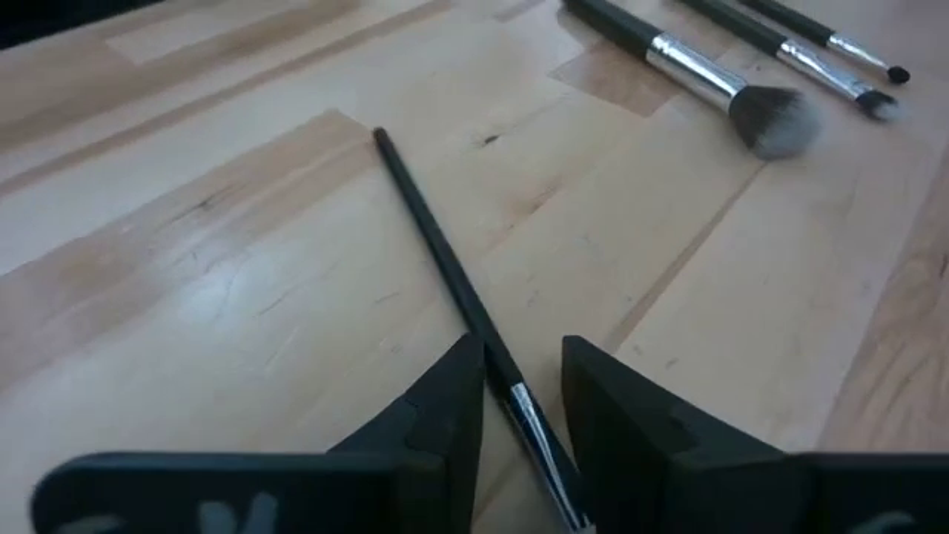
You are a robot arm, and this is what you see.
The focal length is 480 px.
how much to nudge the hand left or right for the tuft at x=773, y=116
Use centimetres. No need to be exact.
Right by 9 centimetres
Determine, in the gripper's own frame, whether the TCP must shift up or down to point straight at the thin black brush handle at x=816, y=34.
Up
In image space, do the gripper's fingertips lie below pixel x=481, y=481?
No
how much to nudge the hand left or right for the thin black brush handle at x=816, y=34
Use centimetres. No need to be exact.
Right by 14 centimetres
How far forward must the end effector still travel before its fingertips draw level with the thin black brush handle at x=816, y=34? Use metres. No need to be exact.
Roughly 0.14 metres
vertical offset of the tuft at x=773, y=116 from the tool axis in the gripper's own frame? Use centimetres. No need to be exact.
Up by 5 centimetres
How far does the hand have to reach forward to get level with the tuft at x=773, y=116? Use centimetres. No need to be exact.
Roughly 7 centimetres
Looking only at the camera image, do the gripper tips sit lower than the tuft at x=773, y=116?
Yes
